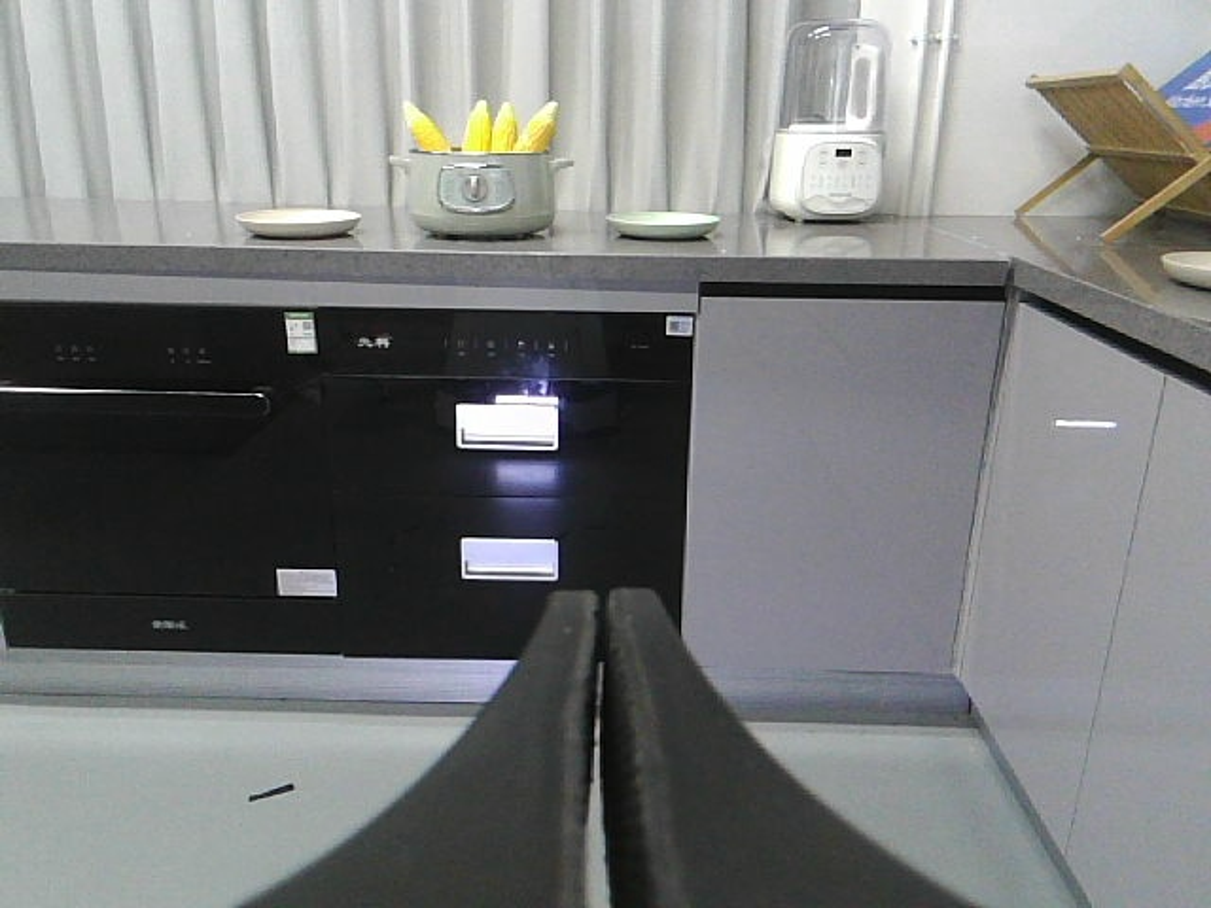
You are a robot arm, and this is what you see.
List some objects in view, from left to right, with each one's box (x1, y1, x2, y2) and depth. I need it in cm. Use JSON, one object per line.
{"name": "white plate", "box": [237, 208, 361, 238], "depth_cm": 148.4}
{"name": "silver cooking pot", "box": [390, 149, 573, 236], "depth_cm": 146.8}
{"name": "yellow corn cob", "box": [403, 102, 450, 151], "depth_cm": 154.6}
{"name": "yellow corn cob", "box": [462, 100, 492, 153], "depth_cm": 162.4}
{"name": "yellow corn cob", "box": [490, 102, 518, 153], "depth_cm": 161.9}
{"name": "yellow corn cob", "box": [515, 100, 558, 151], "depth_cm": 153.6}
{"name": "white plate", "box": [607, 212, 719, 240], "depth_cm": 152.1}
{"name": "white blender", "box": [768, 19, 889, 221], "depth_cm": 174.3}
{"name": "wooden folding rack", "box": [1016, 64, 1211, 242], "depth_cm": 159.5}

